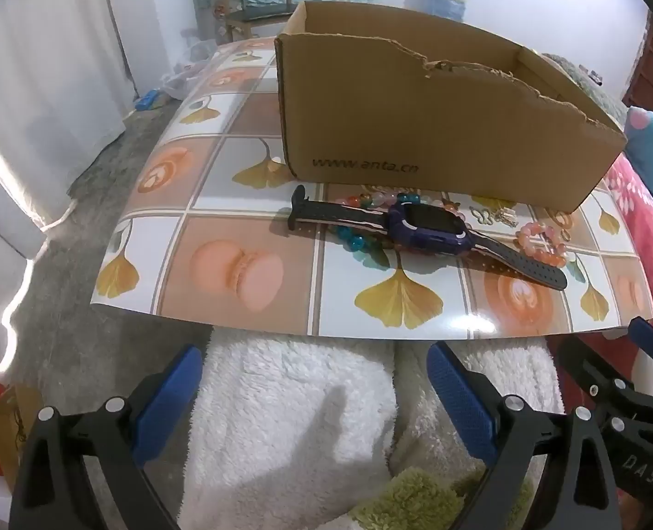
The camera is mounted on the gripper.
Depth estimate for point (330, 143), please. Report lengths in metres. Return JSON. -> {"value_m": 0.172}
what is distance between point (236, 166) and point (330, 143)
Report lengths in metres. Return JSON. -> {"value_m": 0.086}
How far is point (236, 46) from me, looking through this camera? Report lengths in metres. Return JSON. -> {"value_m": 0.413}
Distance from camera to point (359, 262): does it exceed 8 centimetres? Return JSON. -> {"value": true}
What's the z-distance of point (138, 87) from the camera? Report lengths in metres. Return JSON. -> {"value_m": 1.135}
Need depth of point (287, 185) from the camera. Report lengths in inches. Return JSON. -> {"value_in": 8.0}
